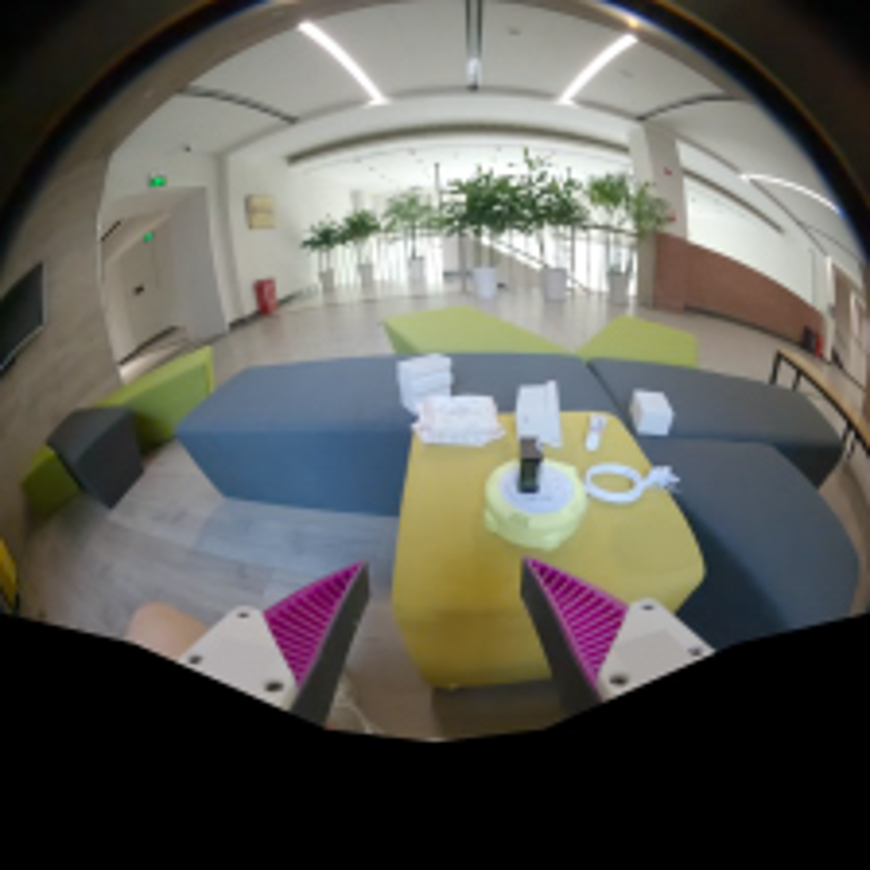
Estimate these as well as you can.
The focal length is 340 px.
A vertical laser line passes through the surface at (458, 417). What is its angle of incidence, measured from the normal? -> 6°
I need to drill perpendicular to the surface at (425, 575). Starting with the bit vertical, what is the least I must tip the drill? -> 0°
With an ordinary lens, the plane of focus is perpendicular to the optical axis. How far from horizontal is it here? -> 56°
